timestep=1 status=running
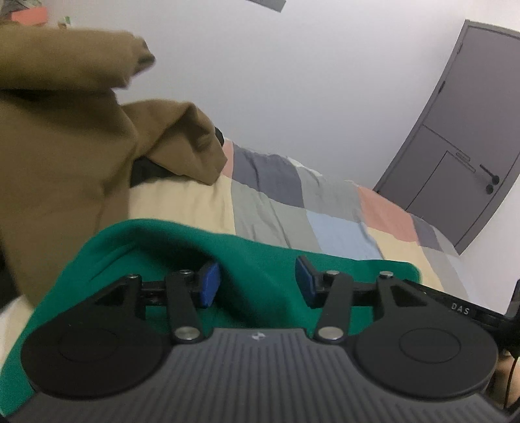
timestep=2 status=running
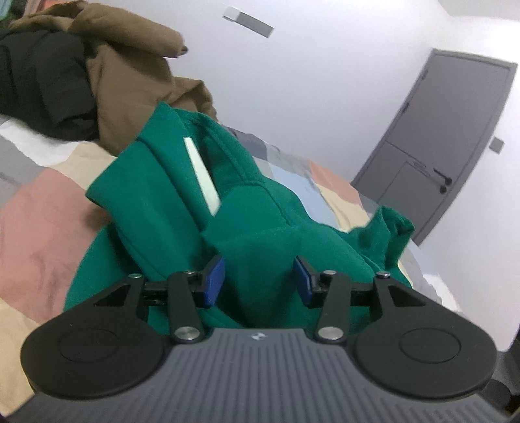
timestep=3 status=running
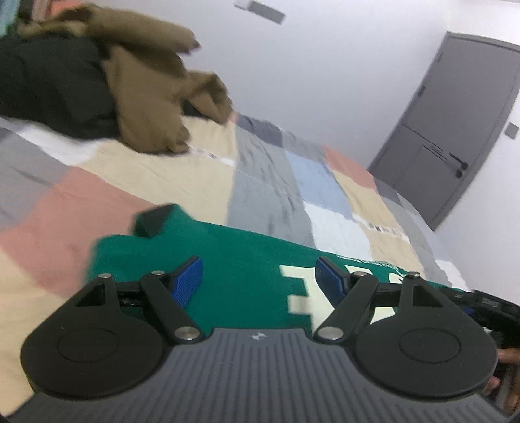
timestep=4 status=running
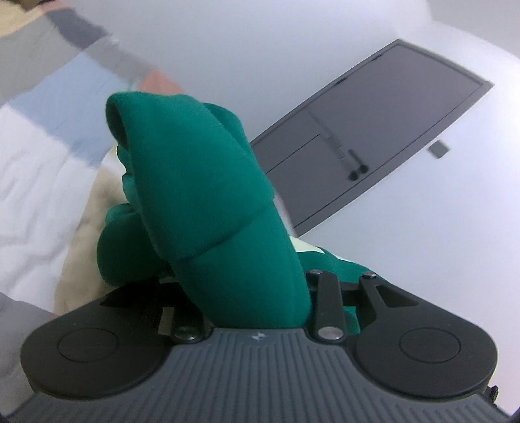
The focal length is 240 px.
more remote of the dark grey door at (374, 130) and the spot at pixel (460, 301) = The dark grey door at (374, 130)
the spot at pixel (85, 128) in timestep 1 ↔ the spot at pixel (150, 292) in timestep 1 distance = 0.212 m
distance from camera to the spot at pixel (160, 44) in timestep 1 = 1.063 m
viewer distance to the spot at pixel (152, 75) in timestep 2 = 0.408 m
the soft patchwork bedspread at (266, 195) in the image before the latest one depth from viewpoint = 0.443 m
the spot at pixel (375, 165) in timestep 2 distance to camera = 1.921 m
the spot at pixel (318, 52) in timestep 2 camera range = 1.517 m
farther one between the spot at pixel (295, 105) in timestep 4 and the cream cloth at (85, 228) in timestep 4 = The spot at pixel (295, 105) in timestep 4
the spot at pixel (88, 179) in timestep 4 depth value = 0.220 m
